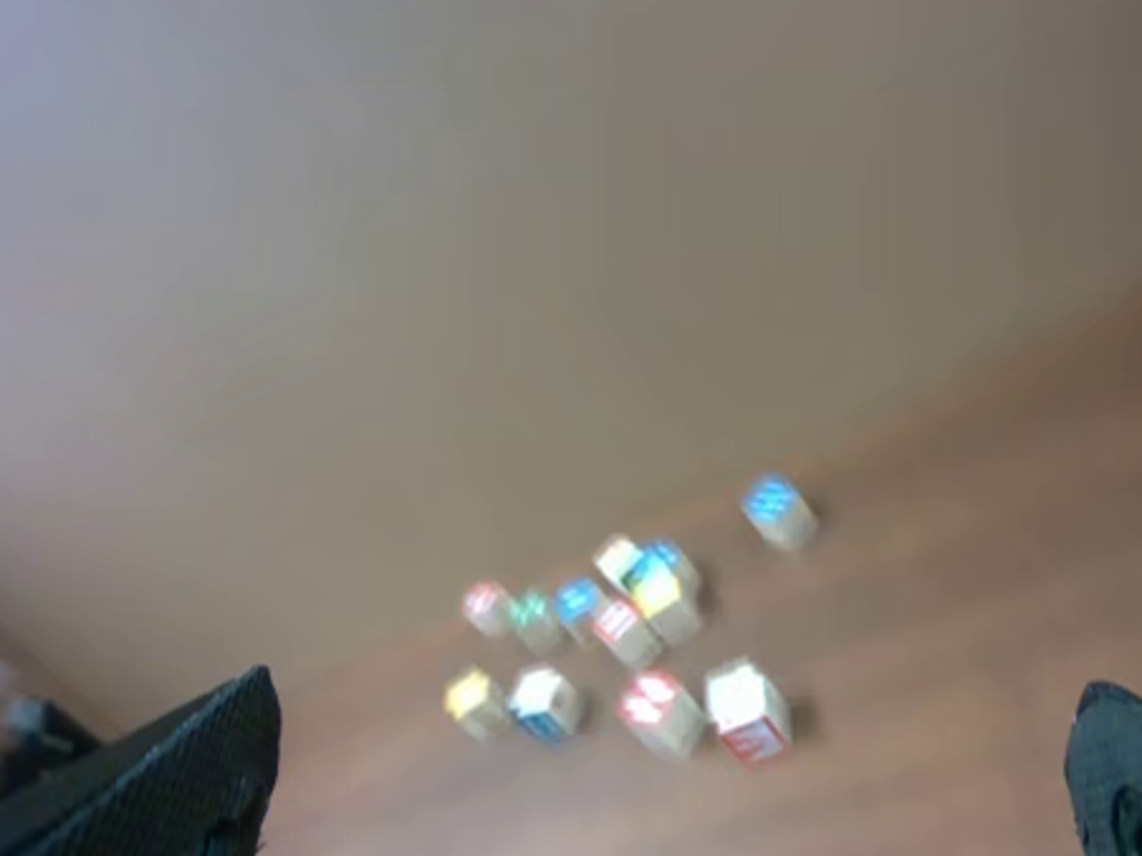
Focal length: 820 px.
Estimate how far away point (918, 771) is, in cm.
36.4
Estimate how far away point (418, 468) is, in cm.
73.3
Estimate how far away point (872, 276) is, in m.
0.594
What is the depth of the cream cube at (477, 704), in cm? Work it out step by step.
Real size ≈ 5.2 cm
Edges: (453, 680), (503, 730)
Size in the image = √((503 − 453)² + (730 − 680)²) = 71 px
Distance from the camera = focal length × real size / size in the image = 820 × 5.2 / 71 = 60.1 cm
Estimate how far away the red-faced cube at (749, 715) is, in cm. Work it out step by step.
Real size ≈ 4.9 cm
Edges: (726, 668), (770, 756)
Size in the image = √((770 − 726)² + (756 − 668)²) = 98 px
Distance from the camera = focal length × real size / size in the image = 820 × 4.9 / 98 = 41.0 cm
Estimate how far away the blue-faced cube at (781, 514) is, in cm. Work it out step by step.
Real size ≈ 5.3 cm
Edges: (753, 486), (807, 540)
Size in the image = √((807 − 753)² + (540 − 486)²) = 76 px
Distance from the camera = focal length × real size / size in the image = 820 × 5.3 / 76 = 57.2 cm
